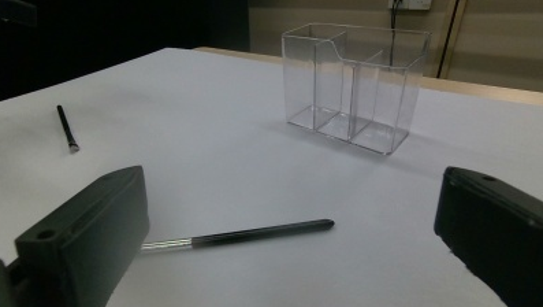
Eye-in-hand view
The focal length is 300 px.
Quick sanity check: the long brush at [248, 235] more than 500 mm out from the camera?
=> No
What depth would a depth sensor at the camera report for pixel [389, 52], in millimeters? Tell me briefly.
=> Estimated at 290 mm.
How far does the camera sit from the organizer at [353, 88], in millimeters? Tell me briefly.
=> Close to 273 mm.
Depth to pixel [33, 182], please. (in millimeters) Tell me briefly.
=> It's 288 mm away.
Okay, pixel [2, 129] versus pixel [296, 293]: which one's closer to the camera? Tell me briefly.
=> Pretty sure it's pixel [296, 293].
